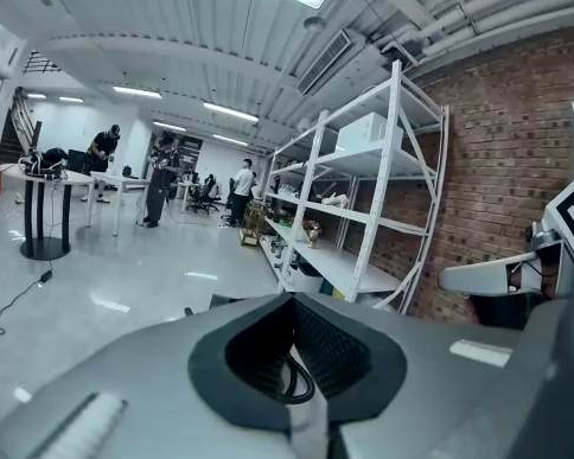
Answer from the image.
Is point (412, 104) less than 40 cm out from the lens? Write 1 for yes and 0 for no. 0
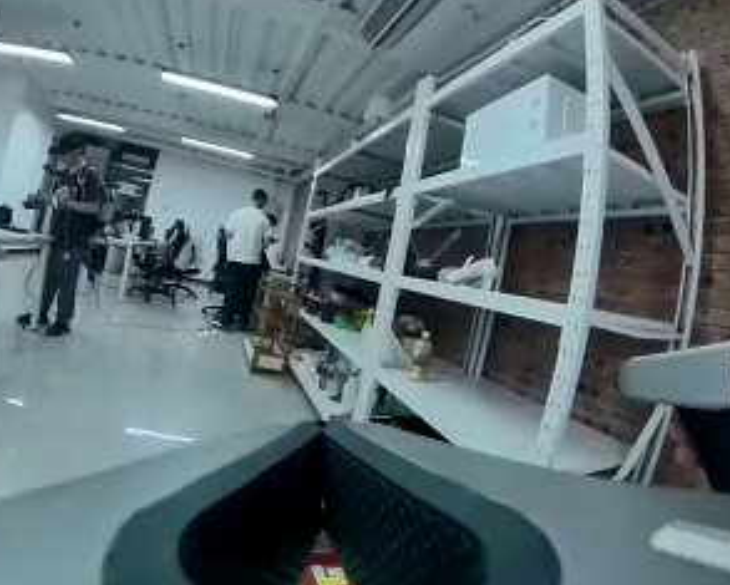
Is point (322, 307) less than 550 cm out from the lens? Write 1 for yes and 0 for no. 1
